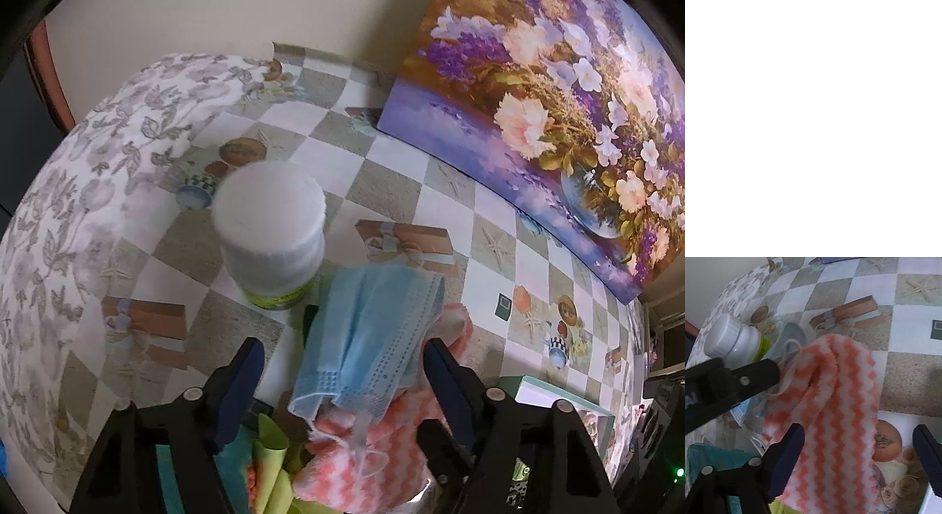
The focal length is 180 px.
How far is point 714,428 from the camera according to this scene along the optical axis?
11.86 inches

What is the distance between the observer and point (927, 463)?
74 millimetres

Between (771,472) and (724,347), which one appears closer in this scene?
(771,472)

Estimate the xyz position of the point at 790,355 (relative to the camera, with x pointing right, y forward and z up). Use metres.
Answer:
(-0.018, 0.136, 0.022)

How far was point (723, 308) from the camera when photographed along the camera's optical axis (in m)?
0.466

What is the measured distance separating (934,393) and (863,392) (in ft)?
0.223

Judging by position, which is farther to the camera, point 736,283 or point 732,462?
point 736,283

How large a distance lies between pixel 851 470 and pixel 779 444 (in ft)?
0.237

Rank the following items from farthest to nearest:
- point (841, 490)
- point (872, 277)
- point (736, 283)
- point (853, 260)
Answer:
point (736, 283), point (853, 260), point (872, 277), point (841, 490)

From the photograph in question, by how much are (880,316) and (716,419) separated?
1.054ft

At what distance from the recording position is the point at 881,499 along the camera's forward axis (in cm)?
13.4

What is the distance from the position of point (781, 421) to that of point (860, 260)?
0.887 ft

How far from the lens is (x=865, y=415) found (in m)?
0.139

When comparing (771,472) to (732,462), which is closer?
(771,472)

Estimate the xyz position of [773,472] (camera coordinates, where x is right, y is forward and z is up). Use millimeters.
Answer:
(-20, 76, -40)

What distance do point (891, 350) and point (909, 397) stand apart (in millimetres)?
53

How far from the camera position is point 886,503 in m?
0.131

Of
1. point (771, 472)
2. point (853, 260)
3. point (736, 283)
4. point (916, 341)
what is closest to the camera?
point (771, 472)

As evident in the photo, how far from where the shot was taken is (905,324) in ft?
0.553

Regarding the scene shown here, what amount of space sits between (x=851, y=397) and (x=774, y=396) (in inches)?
2.40

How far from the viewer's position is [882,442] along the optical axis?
15.0cm

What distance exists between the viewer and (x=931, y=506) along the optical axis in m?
0.106

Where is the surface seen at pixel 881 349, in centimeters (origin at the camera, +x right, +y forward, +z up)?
(7.0, 17.6, 3.7)
